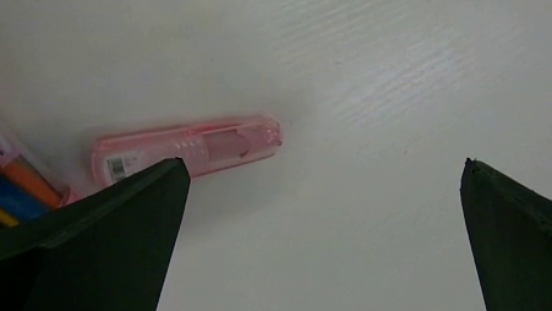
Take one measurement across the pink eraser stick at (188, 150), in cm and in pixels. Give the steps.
True size ≈ 8.4 cm
Edge pixels: (92, 164), (281, 137)
Apparent size = sqrt((281 - 92)^2 + (164 - 137)^2) = 191 px
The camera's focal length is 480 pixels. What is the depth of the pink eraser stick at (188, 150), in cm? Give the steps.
Distance from the camera = focal length * true size / apparent size = 480 * 8.4 / 191 = 21.1 cm
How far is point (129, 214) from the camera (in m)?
0.111
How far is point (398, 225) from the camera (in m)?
0.290
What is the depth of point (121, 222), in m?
0.107
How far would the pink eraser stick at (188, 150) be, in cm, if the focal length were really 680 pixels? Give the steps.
Distance from the camera = focal length * true size / apparent size = 680 * 8.4 / 191 = 29.9 cm
